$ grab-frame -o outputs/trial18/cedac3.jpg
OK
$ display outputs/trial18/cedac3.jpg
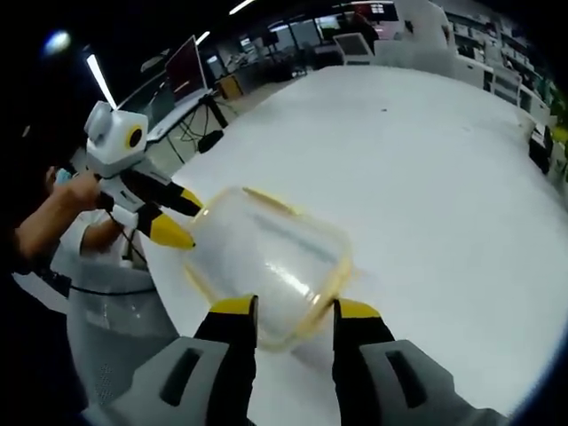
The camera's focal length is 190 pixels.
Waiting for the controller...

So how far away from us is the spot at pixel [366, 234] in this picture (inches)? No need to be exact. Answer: 8
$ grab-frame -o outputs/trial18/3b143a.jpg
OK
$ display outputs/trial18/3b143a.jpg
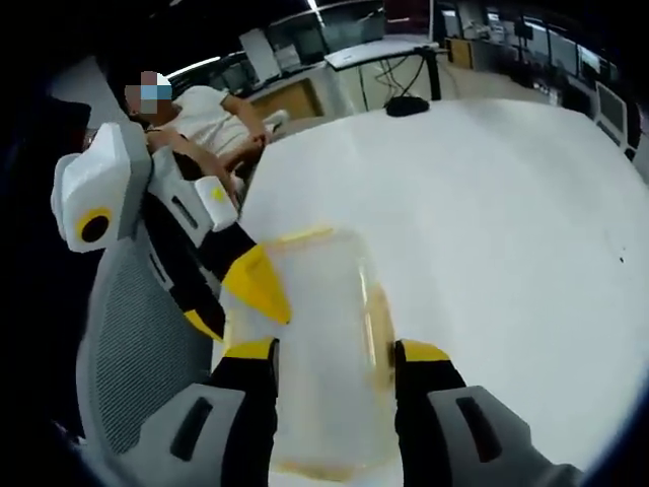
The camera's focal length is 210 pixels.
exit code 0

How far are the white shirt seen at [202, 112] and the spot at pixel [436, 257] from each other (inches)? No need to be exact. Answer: 37
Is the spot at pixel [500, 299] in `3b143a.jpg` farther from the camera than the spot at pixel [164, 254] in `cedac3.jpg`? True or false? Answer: False
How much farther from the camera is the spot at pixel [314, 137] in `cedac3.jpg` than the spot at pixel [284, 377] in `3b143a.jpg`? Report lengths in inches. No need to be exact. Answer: 7
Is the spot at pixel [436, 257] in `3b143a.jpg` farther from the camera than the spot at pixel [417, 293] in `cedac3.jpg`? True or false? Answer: True
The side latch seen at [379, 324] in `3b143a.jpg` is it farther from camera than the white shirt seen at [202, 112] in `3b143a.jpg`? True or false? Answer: False
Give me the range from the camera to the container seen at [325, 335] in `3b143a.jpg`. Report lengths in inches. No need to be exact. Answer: 8
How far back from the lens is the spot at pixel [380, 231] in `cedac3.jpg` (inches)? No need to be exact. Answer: 8
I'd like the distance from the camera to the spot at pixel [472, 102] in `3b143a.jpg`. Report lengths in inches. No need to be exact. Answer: 14
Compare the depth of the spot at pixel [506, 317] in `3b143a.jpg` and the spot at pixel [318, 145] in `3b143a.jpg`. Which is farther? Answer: spot at pixel [318, 145] in `3b143a.jpg`
